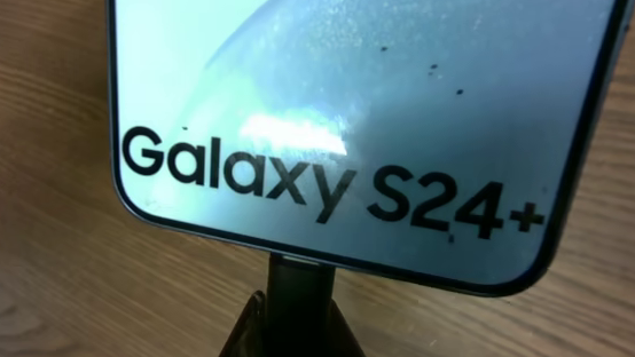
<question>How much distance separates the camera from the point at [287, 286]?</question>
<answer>The camera is 7.1 cm from the point at [287, 286].</answer>
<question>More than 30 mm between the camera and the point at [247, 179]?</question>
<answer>Yep</answer>
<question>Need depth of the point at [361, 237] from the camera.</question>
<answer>Somewhere near 6.0 cm.</answer>
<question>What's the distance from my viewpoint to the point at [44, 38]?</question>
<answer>It's 32.3 cm away.</answer>
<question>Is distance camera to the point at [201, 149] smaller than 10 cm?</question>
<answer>Yep</answer>
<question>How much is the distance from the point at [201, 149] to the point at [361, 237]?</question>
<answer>About 3.0 cm.</answer>
